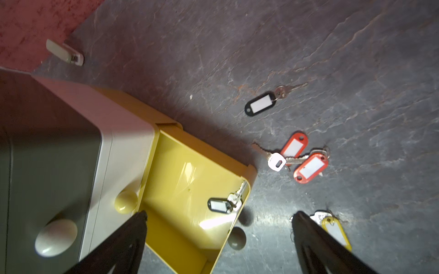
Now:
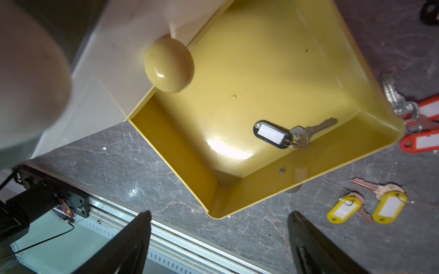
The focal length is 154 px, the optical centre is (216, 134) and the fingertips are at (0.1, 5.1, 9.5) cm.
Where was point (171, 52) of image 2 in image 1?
[123, 197]
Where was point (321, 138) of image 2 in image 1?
[248, 196]
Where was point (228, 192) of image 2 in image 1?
[212, 267]
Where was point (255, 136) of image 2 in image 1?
[211, 211]
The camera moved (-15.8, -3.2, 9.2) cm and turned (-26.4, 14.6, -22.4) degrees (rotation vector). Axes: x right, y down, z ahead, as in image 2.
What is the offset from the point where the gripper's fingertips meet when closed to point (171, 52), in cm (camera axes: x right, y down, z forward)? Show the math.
Same point in image 1: (123, 197)
Lens distortion: small
Corrected for the turn = (123, 197) rotated by (26.4, -14.6, 22.4) degrees = (55, 73)
Parallax in x = 55 - 171 = -116 px
Pixels from centre = 55 - 216 = -161 px
Depth = (focal length · move right - pixels from centre · move ahead) / parallax = (154 · (-15.8) - (-161) · 9.2) / (-116) = (-2433.2 - (-1481.2)) / (-116) = -952 / (-116) = 8.2 cm
Right of the camera ≈ -2.4 cm
Down from the camera ≈ -4.0 cm
From the fingertips = (right, down, depth) - fingertips = (-2.4, -4.0, 8.2) - (0.1, 5.1, 9.5) = (-2.5, -9.1, -1.3) cm
Would closing now pinch that exact spot? no
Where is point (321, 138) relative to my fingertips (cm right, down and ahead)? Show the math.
Same point in image 1: (248, 196)
Lens distortion: small
Corrected for the turn = (248, 196) rotated by (26.4, -14.6, 22.4) degrees = (197, 123)
Parallax in x = 197 - 321 = -124 px
Pixels from centre = 197 - 216 = -19 px
Depth = (focal length · move right - pixels from centre · move ahead) / parallax = (154 · (-15.8) - (-19) · 9.2) / (-124) = (-2433.2 - (-174.8)) / (-124) = -2258.4 / (-124) = 18.2 cm
Right of the camera = (x - centre x) · depth / focal length = (321 - 216) · 18.2 / 154 = 12.4 cm
Down from the camera = (y - centre y) · depth / focal length = (138 - 134) · 18.2 / 154 = 0.5 cm
From the fingertips = (right, down, depth) - fingertips = (12.4, 0.5, 18.2) - (0.1, 5.1, 9.5) = (12.3, -4.6, 8.7) cm
Would closing now pinch that exact spot? no
